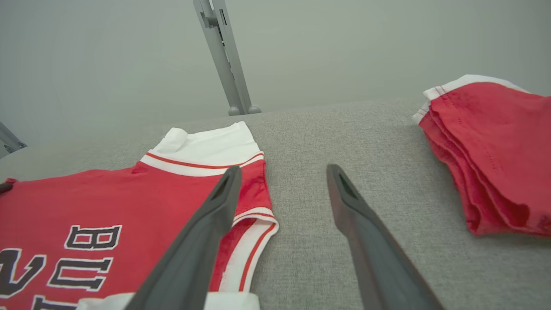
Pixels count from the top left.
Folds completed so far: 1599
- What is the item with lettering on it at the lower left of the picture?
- A red and white jersey
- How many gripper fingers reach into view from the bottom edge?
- There are two gripper fingers.
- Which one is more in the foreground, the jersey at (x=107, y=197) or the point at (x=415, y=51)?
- The jersey at (x=107, y=197).
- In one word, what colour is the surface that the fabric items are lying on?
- Grey
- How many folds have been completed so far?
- 1599 folds
